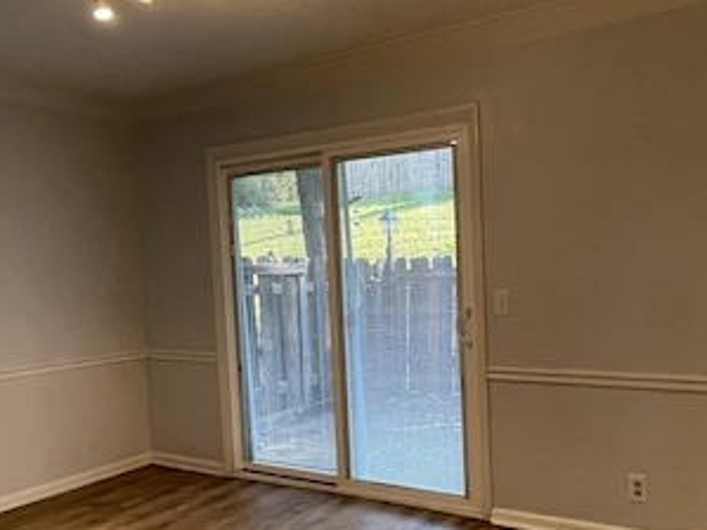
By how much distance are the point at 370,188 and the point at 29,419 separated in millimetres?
2413

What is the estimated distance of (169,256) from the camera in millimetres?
4409

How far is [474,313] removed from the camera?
3044mm

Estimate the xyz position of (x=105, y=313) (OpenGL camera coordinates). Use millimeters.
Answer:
(-1557, -330, -4389)

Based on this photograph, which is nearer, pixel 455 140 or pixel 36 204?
pixel 455 140

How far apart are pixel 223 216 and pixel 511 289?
2.00 meters

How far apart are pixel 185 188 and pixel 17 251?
990 millimetres

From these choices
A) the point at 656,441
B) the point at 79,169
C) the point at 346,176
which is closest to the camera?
the point at 656,441

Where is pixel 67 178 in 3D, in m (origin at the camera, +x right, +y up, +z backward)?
(-1.70, 0.52, -4.25)

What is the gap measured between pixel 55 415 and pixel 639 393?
134 inches

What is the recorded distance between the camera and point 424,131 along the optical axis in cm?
319

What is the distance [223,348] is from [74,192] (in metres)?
1.33

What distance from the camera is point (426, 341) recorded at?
3305mm

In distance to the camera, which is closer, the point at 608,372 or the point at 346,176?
the point at 608,372

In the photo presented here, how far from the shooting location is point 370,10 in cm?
288

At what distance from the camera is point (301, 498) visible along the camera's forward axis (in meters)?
3.60

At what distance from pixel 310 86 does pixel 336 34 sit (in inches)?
19.9

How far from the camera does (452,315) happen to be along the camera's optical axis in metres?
3.19

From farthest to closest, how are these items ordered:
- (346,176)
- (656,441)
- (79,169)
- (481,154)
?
(79,169)
(346,176)
(481,154)
(656,441)

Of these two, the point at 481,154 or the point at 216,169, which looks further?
the point at 216,169

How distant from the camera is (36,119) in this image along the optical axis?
4.12m

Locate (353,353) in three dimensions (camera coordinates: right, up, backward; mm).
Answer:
(26, -515, -3611)

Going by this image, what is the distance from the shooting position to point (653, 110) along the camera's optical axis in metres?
2.50
